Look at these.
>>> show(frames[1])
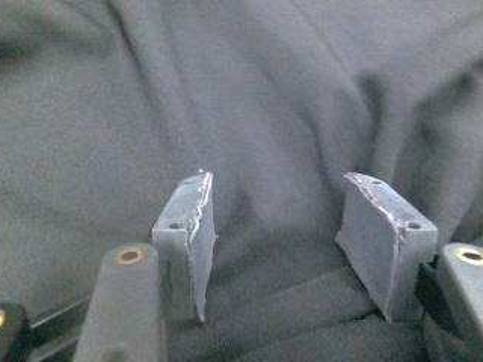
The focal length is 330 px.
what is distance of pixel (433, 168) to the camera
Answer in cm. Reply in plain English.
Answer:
The camera depth at pixel (433, 168) is 13.2 cm.
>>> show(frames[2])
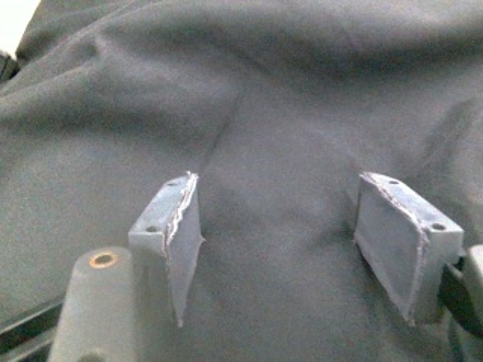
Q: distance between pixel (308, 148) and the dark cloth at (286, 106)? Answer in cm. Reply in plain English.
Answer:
Pixel (308, 148) and the dark cloth at (286, 106) are 2.5 cm apart.
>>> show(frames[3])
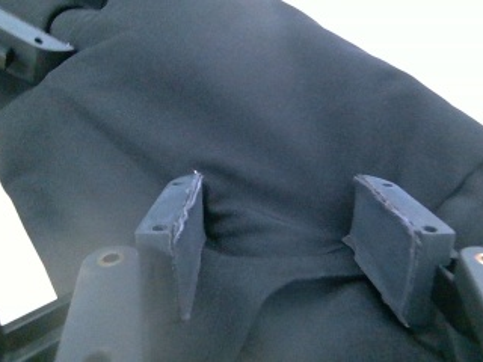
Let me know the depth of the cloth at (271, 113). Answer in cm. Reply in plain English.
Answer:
The distance between the lens and the cloth at (271, 113) is 11.8 cm.
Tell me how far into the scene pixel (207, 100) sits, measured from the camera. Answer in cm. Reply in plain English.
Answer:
In camera coordinates, pixel (207, 100) has a depth of 12.7 cm.
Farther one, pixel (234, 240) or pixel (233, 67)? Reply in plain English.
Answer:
Out of pixel (234, 240) and pixel (233, 67), the one further from the camera is pixel (233, 67).
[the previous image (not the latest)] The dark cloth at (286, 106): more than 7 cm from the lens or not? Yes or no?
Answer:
yes
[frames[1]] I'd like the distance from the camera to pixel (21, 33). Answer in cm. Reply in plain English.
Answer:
The camera is separated from pixel (21, 33) by 15.2 cm.
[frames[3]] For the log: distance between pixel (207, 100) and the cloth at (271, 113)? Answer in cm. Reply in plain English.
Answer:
The real-world distance between pixel (207, 100) and the cloth at (271, 113) is approximately 2.7 cm.
